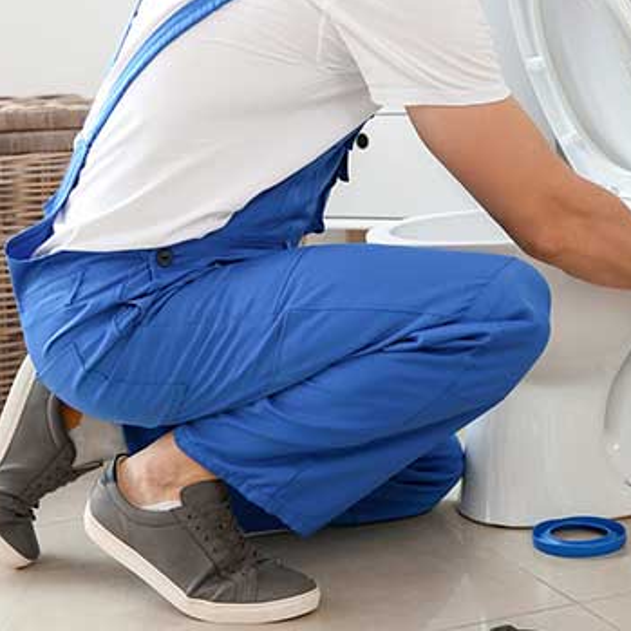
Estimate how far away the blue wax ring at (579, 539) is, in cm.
211.1
